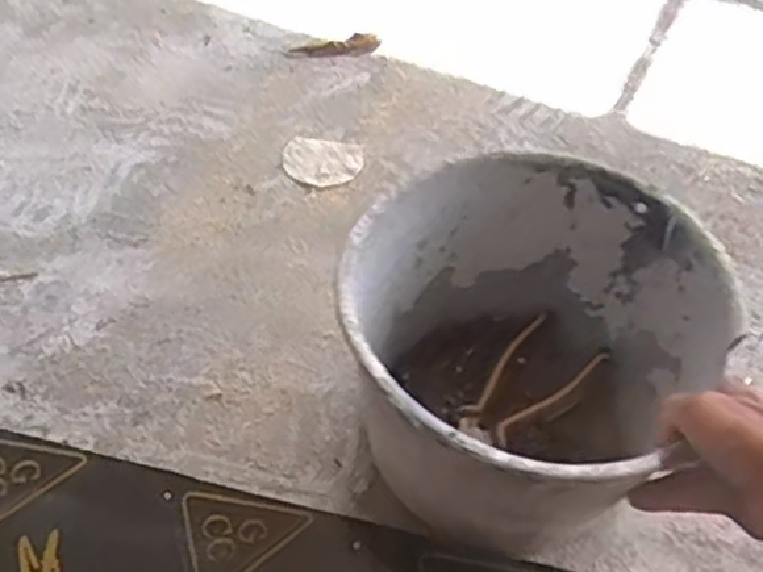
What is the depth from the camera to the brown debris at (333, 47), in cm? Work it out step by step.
Opposite edges: (287, 50), (378, 47)
Actual size across the line of sight ≈ 11.3 cm
Size in pixels = √((378 - 287)² + (50 - 47)²) = 91 px
Focal length ≈ 850 px
Depth = focal length · actual size / size in pixels = 850 · 11.3 / 91 = 105.5 cm
